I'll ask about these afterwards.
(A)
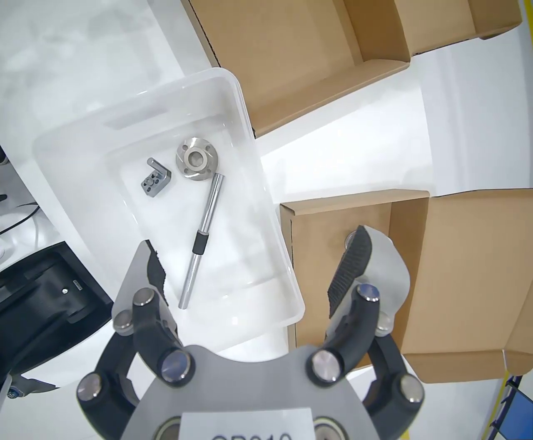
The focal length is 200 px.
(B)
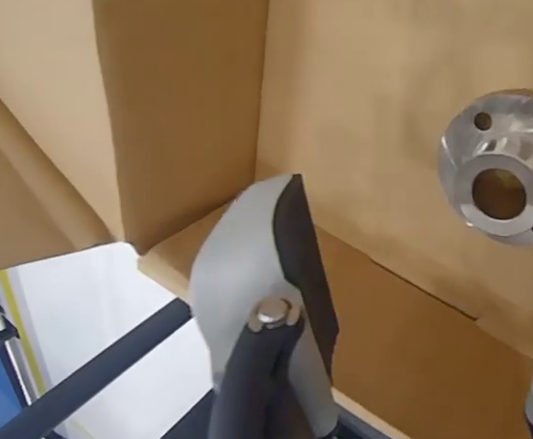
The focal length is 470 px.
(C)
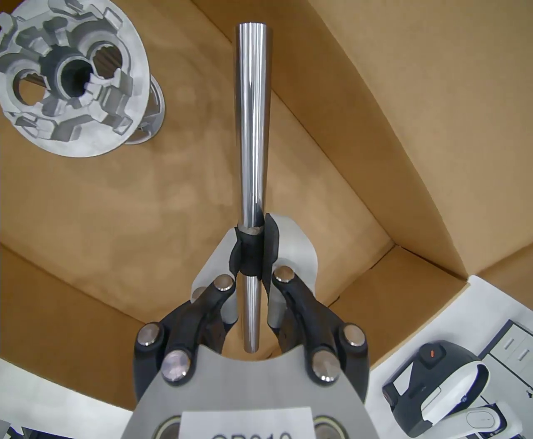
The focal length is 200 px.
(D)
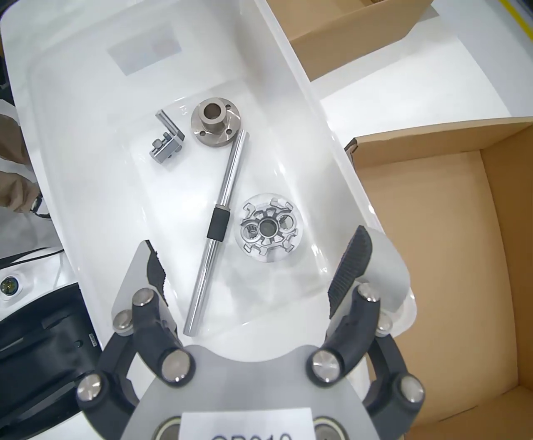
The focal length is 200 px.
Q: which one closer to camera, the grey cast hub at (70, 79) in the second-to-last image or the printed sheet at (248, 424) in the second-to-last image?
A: the printed sheet
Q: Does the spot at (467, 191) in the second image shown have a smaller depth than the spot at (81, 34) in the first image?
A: yes
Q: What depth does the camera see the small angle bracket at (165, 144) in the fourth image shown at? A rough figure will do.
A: 22 centimetres
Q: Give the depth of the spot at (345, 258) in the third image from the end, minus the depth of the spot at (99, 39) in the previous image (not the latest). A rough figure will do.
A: 14 centimetres
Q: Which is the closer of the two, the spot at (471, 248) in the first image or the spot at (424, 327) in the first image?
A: the spot at (471, 248) in the first image
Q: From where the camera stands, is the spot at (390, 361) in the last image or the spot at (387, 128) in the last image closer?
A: the spot at (390, 361) in the last image
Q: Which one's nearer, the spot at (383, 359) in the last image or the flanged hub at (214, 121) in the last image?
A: the spot at (383, 359) in the last image
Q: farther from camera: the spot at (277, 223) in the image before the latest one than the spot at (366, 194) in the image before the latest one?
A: no
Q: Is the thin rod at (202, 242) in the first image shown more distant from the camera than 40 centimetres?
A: no
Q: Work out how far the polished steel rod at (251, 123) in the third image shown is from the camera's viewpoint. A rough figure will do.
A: 9 centimetres
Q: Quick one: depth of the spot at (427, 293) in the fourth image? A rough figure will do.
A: 21 centimetres
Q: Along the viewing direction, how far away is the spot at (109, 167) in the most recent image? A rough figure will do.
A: 23 centimetres
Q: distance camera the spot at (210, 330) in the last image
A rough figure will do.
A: 21 centimetres
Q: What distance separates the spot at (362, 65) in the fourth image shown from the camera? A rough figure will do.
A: 24 centimetres
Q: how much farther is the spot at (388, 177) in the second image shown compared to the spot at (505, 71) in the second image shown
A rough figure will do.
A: 5 centimetres
